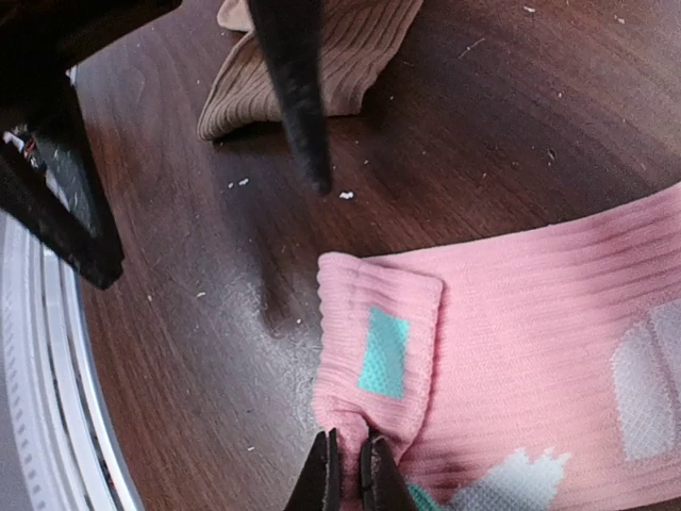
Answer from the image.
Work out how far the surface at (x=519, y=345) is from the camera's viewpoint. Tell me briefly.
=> Somewhere near 9.2 cm.
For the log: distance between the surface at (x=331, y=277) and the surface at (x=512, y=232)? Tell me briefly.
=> Best guess: 5.9 cm.
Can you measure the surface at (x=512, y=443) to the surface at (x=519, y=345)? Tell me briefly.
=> Somewhere around 2.8 cm.
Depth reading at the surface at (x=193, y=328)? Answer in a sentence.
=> It's about 13.6 cm away.
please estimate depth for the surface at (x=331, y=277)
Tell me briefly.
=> Depth: 10.9 cm.
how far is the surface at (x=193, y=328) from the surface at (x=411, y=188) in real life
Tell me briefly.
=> Around 10.1 cm, point to point.
